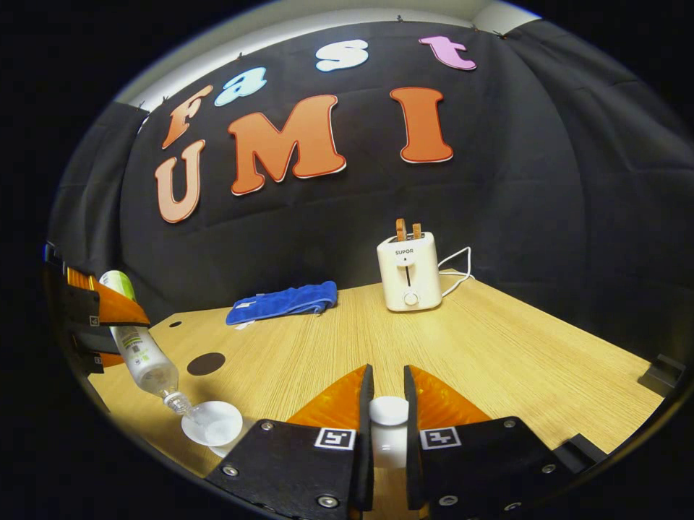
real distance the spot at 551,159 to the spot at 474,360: 69 centimetres
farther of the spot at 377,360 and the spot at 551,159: The spot at 551,159
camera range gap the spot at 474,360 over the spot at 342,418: 16 centimetres
